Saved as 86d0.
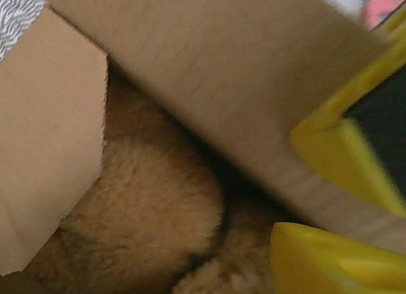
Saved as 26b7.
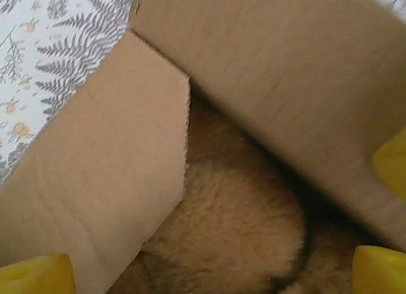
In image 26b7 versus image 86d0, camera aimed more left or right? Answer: left
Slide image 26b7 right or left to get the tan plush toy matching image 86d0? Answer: left
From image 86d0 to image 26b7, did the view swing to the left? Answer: yes
